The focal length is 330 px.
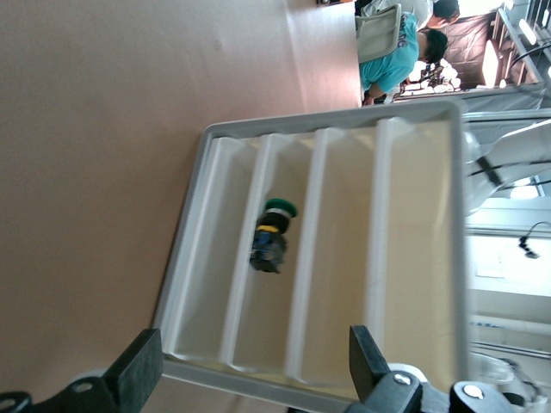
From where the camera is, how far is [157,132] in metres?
0.348

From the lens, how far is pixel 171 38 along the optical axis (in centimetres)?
36.4

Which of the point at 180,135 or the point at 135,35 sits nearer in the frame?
the point at 135,35

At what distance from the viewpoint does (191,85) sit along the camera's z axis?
0.399m

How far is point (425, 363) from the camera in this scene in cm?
26.7

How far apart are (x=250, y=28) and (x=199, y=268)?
1.280 feet

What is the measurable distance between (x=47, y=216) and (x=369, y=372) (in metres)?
0.248

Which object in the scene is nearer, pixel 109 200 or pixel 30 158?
pixel 30 158

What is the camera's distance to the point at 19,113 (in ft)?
0.749

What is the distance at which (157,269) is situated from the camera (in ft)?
1.159

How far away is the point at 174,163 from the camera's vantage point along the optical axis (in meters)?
0.375

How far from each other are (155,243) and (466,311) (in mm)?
295

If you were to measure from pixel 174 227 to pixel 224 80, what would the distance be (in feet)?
0.727

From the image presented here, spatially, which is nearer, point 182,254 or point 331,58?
point 182,254

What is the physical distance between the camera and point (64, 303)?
26.0 cm

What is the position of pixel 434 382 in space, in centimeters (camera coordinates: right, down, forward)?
(12.3, 13.5, 26.0)

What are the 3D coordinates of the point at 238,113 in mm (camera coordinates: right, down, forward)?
(-60, -146, 500)

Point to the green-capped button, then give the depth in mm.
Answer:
(273, 235), 359 mm
